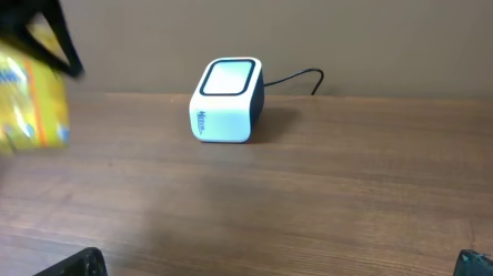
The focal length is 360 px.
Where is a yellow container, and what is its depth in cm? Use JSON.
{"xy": [22, 85], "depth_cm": 28.7}
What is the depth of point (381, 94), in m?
0.620
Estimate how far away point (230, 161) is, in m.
0.472
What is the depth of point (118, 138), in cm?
56.4
